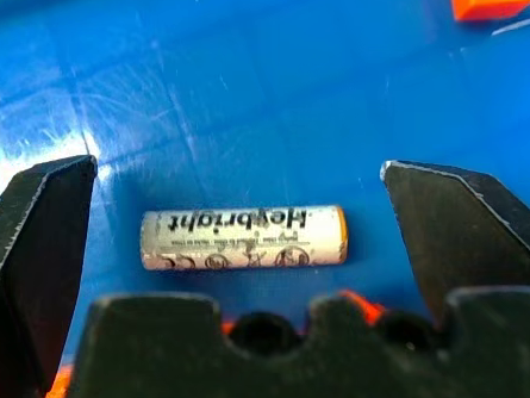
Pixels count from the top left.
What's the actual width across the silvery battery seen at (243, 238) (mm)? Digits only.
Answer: 13
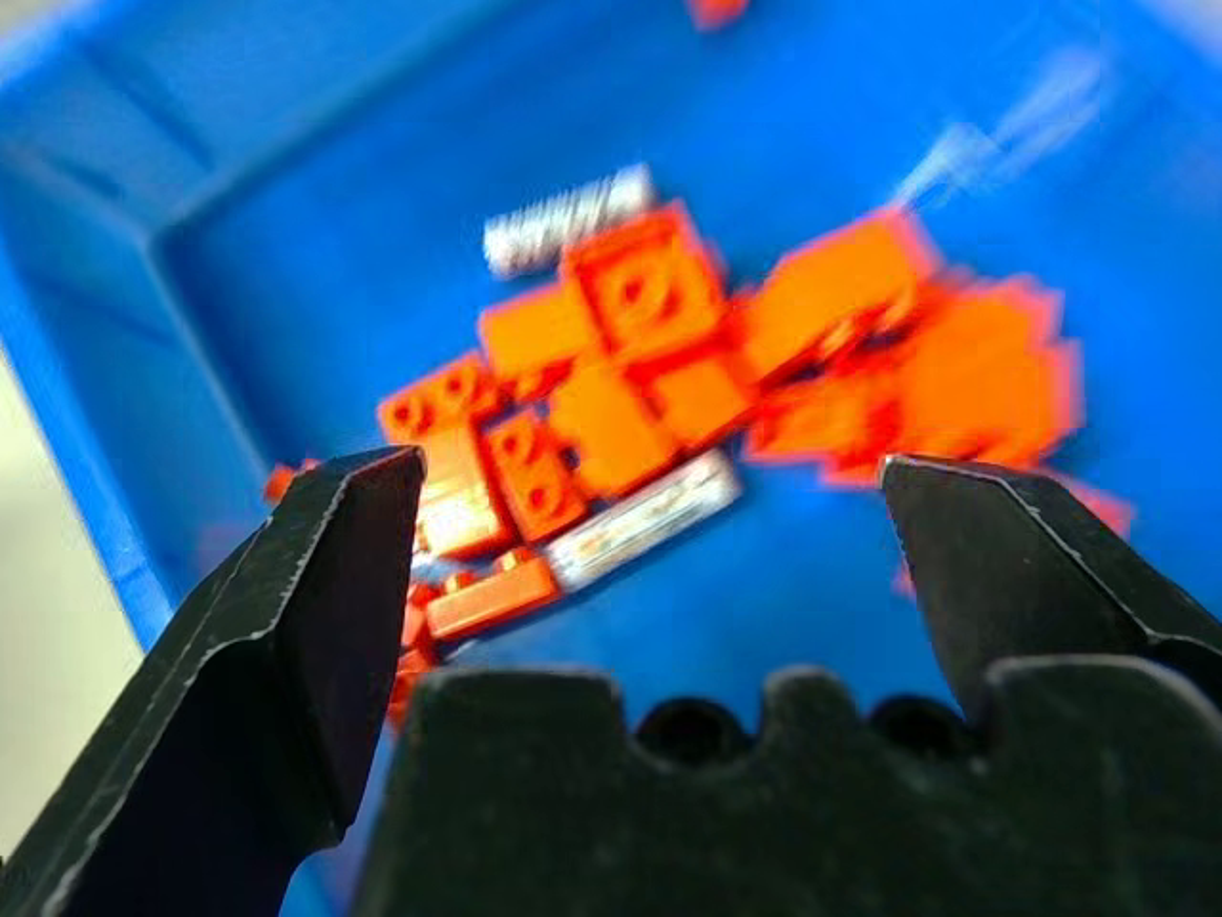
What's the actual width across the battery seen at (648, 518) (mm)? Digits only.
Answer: 13
